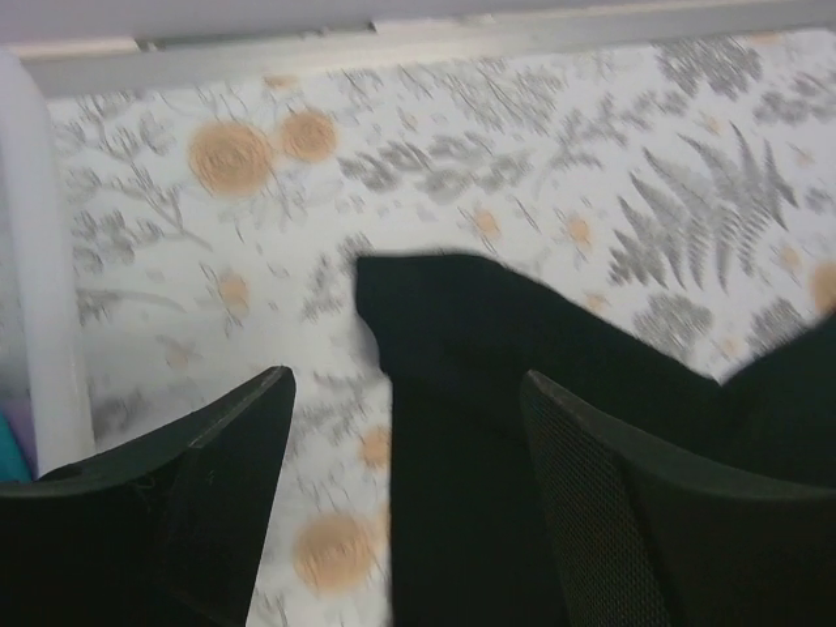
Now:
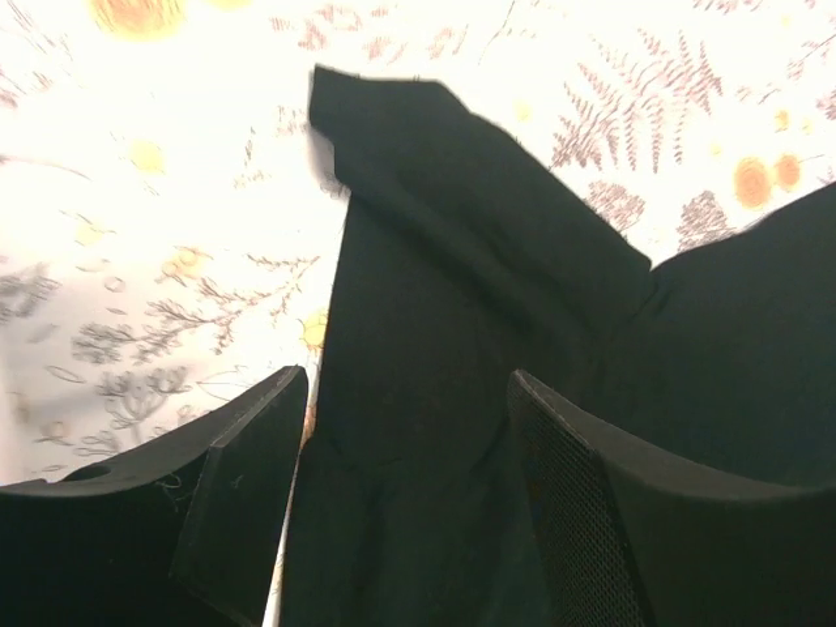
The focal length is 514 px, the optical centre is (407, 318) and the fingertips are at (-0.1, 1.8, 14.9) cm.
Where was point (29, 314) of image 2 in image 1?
[127, 428]
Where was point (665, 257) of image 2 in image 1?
[733, 373]
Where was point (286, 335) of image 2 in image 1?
[347, 452]
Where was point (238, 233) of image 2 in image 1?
[306, 354]
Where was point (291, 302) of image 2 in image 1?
[353, 421]
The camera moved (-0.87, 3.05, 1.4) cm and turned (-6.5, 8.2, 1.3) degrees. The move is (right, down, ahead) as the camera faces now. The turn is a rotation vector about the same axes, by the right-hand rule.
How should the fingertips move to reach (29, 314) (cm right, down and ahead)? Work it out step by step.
Same point in image 1: (127, 428)
Lens distortion: small
Without the rotation = (127, 428) rotated by (6.5, -8.2, -1.3) degrees = (32, 383)
Parallax in y = 383 - 314 = 69 px
Pixels from centre = 383 - 318 = 65 px
Depth = (focal length · move down - pixels from centre · move ahead) / parallax = (514 · 3.05 - 65 · 1.4) / 69 = (1567.7 - 91) / 69 = 1476.7 / 69 = 21.4 cm
Right of the camera ≈ -16.0 cm
Down from the camera ≈ -0.2 cm
From the fingertips = (right, down, depth) - fingertips = (-16.0, -0.2, 21.4) - (-0.1, 1.8, 14.9) = (-15.9, -2.0, 6.5) cm
Would closing now pinch that exact spot? no
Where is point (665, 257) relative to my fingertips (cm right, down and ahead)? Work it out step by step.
Same point in image 1: (733, 373)
Lens distortion: small
Without the rotation = (733, 373) rotated by (6.5, -8.2, -1.3) degrees = (637, 306)
Parallax in y = 306 - 257 = 49 px
Pixels from centre = 306 - 318 = -12 px
Depth = (focal length · move down - pixels from centre · move ahead) / parallax = (514 · 3.05 - (-12) · 1.4) / 49 = (1567.7 - (-16.8)) / 49 = 1584.5 / 49 = 32.3 cm
Right of the camera = (x - centre x) · depth / focal length = (665 - 407) · 32.3 / 514 = 16.2 cm
Down from the camera = (y - centre y) · depth / focal length = (257 - 318) · 32.3 / 514 = -3.8 cm
From the fingertips = (right, down, depth) - fingertips = (16.2, -3.8, 32.3) - (-0.1, 1.8, 14.9) = (16.3, -5.6, 17.4) cm
Would closing now pinch that exact spot? no
